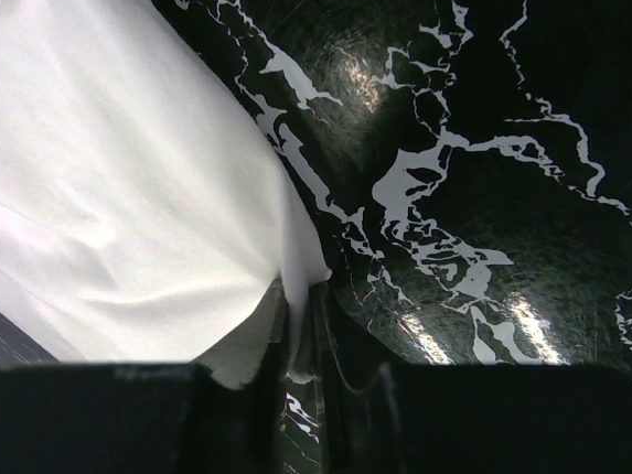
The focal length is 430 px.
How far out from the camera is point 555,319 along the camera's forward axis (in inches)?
4.84

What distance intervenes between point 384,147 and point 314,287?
0.051 metres

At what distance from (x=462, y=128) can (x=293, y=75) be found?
0.043 meters

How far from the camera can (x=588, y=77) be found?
84 millimetres

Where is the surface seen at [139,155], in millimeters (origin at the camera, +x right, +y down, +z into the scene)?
(-55, -25, 133)

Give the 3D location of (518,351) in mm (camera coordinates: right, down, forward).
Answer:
(64, 36, 136)

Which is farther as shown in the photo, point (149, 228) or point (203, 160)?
point (149, 228)

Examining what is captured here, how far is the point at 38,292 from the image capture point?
0.208 metres

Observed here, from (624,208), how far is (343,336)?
0.069m

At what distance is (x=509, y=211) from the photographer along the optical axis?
10.8 centimetres

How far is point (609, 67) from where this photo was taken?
82 mm

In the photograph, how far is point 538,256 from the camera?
0.369 feet

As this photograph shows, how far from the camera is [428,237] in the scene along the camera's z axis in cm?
12.2

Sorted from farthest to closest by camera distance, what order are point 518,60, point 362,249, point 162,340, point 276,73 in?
point 162,340
point 362,249
point 276,73
point 518,60

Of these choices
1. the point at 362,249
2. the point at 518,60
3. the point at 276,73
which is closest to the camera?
the point at 518,60

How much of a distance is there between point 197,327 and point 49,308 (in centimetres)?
9.0

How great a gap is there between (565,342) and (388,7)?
104 mm

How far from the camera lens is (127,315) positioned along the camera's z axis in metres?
0.193

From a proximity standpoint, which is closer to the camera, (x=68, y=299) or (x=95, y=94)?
(x=95, y=94)

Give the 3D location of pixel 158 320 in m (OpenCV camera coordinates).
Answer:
(-0.070, 0.037, 0.189)

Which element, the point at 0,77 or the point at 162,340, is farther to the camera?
the point at 162,340

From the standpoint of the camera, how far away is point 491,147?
0.326 feet

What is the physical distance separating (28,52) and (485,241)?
0.473 ft
